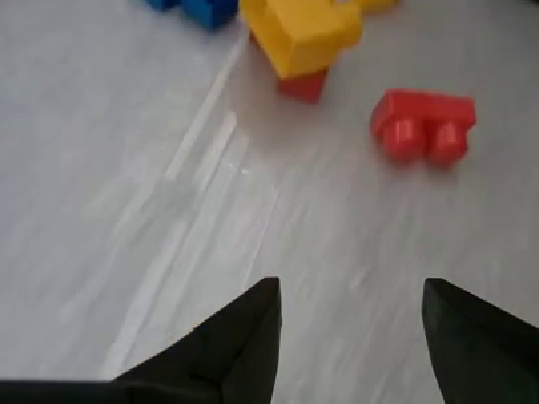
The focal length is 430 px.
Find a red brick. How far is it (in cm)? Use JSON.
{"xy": [425, 120], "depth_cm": 27.9}
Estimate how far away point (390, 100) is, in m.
0.277
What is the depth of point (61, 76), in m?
0.270
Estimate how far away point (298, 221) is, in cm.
26.4
